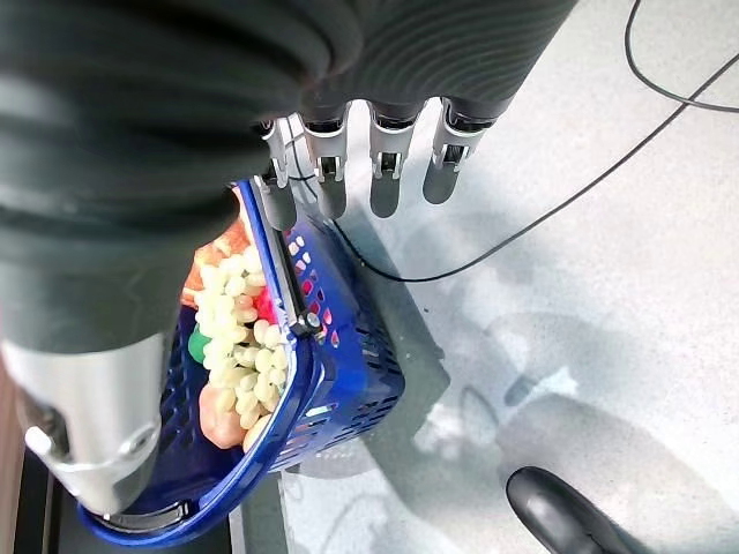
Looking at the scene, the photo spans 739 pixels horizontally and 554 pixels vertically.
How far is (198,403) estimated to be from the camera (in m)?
0.481

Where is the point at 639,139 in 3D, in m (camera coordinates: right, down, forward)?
(0.418, -0.234, 0.530)

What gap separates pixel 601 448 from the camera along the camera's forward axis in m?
0.469

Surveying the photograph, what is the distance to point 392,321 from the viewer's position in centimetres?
61.9

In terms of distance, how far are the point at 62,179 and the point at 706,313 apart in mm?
628

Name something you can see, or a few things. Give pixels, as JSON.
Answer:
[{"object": "basket", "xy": [346, 335]}]

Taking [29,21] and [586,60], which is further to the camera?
[586,60]

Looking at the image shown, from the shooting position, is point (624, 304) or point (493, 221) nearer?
point (624, 304)

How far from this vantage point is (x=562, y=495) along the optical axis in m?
0.432

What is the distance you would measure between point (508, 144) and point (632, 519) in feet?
1.834

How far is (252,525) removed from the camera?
665 millimetres

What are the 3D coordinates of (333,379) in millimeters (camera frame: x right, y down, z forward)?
(-14, 58, 259)

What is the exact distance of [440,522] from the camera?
0.536 m

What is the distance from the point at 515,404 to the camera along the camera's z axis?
522 millimetres

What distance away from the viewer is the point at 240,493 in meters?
0.259

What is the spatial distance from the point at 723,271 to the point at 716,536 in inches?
12.22

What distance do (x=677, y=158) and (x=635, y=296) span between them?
0.675 feet

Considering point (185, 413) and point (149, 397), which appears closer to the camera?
point (149, 397)
